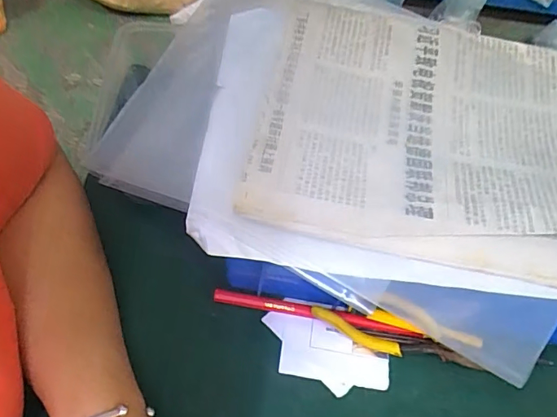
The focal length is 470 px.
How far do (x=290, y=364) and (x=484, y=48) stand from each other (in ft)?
0.867

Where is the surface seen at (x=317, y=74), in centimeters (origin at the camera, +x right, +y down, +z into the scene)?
(2.6, -9.3, 34.0)

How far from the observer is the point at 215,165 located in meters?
0.292

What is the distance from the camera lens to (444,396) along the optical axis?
31.8 centimetres

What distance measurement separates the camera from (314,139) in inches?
12.12

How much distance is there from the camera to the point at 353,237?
0.271 metres

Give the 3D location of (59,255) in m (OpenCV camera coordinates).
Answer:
(-0.135, 0.029, 0.278)

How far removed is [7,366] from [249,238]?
14.5 cm

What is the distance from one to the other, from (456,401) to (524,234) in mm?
123

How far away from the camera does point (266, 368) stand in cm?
32.0

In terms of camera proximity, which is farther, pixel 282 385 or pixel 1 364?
pixel 282 385

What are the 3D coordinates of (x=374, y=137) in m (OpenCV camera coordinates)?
(0.061, -0.046, 0.317)

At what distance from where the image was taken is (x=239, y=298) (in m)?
0.336

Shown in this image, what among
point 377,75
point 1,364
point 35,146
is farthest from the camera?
point 377,75

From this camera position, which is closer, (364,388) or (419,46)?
(364,388)

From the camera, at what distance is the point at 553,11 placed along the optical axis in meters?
1.589

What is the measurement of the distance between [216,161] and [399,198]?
4.44 inches

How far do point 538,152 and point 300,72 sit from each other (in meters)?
0.162

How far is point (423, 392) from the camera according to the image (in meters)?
0.319

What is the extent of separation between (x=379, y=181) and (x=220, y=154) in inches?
3.93

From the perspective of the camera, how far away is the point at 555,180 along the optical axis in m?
0.302

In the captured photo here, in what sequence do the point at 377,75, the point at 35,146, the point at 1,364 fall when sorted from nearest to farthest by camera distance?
the point at 1,364 < the point at 35,146 < the point at 377,75

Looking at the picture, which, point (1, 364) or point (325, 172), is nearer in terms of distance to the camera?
point (1, 364)
